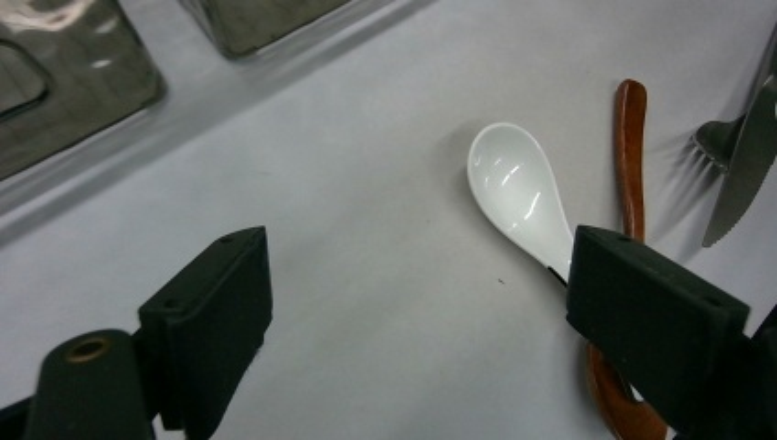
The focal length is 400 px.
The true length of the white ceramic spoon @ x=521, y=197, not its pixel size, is 0.064 meters.
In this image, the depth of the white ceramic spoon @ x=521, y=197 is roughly 0.181 meters.
